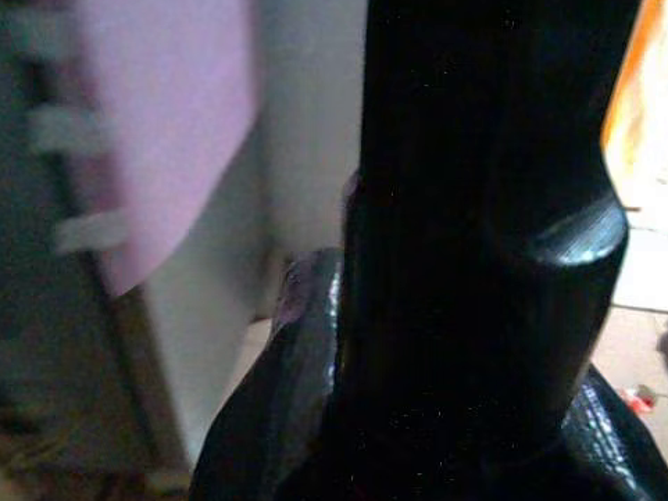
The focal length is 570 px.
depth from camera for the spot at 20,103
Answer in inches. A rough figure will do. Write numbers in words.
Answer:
Nineteen inches
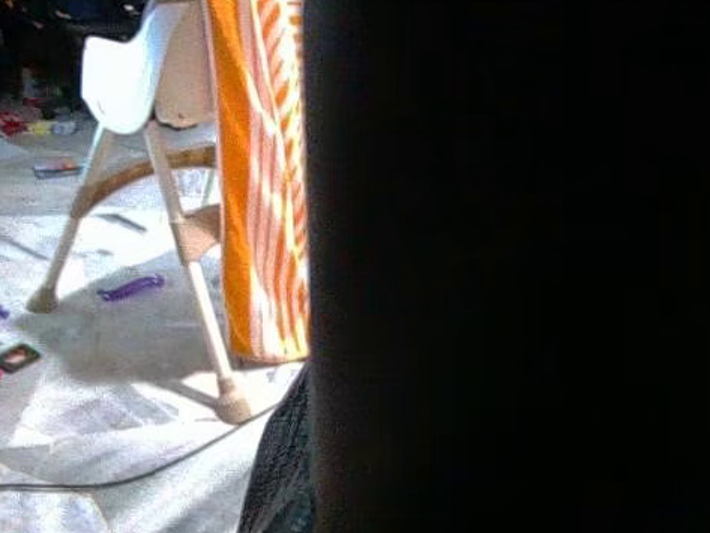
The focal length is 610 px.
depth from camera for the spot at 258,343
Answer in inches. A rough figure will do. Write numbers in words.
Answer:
Fifty-two inches
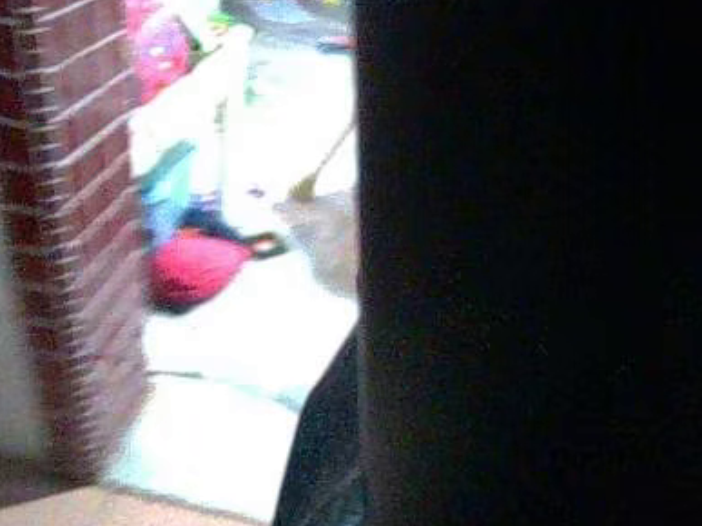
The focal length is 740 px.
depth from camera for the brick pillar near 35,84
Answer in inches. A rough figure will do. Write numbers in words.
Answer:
Twenty-six inches
